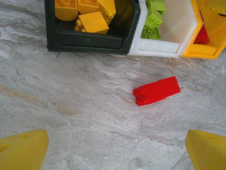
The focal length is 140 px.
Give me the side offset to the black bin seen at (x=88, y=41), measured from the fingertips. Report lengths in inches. left by 1.6
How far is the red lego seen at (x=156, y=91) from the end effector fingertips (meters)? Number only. 0.155
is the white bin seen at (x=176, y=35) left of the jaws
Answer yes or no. no
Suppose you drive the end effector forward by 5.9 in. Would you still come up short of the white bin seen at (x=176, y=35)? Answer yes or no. yes
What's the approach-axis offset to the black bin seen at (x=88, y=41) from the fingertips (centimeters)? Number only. 13.1
